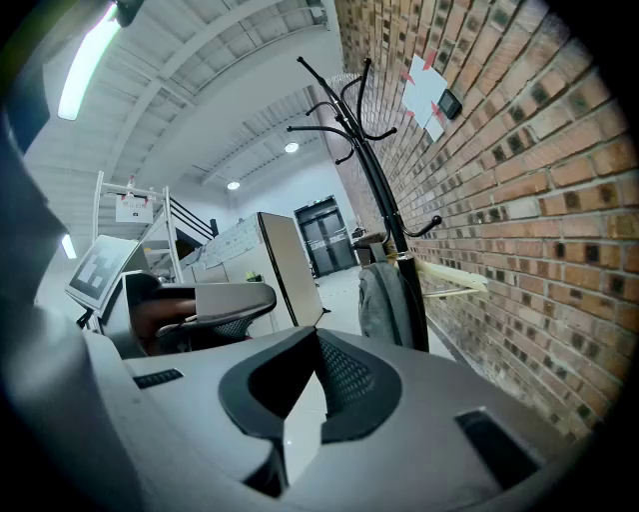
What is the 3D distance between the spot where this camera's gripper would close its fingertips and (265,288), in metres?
0.049

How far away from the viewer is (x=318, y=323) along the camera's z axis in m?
2.041

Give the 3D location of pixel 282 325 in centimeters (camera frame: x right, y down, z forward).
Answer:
(-45.8, 85.3, 172.9)

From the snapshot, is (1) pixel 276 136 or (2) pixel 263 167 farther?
(2) pixel 263 167

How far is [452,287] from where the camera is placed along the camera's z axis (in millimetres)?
703

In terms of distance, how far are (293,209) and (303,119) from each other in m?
3.212

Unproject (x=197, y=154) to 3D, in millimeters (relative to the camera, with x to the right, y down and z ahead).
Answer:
(-4043, -3355, 3616)

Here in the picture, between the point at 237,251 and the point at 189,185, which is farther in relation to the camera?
the point at 189,185

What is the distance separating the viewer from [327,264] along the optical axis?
581.4cm

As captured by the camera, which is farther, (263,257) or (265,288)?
(263,257)

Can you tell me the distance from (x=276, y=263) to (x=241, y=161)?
5.451 meters

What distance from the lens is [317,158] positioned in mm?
5269

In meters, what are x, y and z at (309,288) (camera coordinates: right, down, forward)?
(-0.153, 0.479, 2.183)

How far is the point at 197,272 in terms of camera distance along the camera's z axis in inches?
84.39

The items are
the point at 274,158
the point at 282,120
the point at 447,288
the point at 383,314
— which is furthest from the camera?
the point at 274,158

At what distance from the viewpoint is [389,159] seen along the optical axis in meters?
0.966

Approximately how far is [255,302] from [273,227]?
187.8 centimetres

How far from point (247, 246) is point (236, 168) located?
5342mm

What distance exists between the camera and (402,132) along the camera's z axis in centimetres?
63.9

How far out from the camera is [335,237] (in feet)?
18.435

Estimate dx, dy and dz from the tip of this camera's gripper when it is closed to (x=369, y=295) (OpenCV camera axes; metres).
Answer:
(0.111, 0.028, 0.190)

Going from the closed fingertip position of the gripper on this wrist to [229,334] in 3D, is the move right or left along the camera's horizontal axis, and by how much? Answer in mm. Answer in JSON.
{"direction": "left", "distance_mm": 75}

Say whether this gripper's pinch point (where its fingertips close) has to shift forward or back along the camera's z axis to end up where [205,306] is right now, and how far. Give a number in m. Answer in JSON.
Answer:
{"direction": "back", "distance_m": 0.020}

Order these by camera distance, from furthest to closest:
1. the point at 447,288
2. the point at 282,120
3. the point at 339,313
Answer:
the point at 282,120 > the point at 339,313 > the point at 447,288

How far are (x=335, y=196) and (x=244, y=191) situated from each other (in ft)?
13.332

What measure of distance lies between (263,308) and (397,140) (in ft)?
3.615

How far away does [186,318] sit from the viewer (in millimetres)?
79
